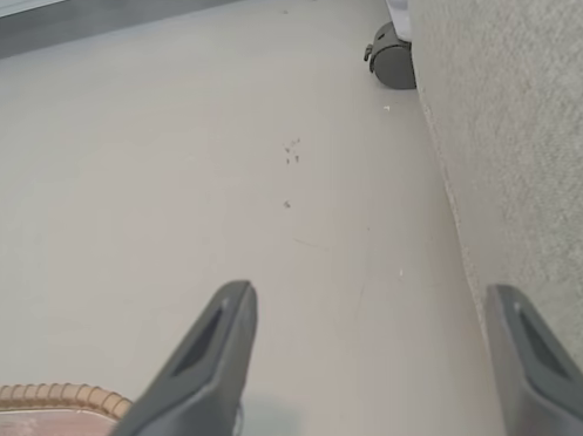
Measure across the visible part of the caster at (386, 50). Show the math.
Actual size ≈ 5.7 cm
Edge pixels: (383, 26), (392, 89)
Apparent size = √((392 − 383)² + (89 − 26)²) = 64 px
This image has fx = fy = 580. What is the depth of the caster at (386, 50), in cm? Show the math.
Depth = focal length × actual size / apparent size = 580 × 5.7 / 64 = 51.7 cm
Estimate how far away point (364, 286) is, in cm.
44.4
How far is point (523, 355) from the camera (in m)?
0.088
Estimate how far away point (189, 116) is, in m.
0.582
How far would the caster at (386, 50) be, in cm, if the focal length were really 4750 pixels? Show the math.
Depth = focal length × actual size / apparent size = 4750 × 5.7 / 64 = 423.0 cm
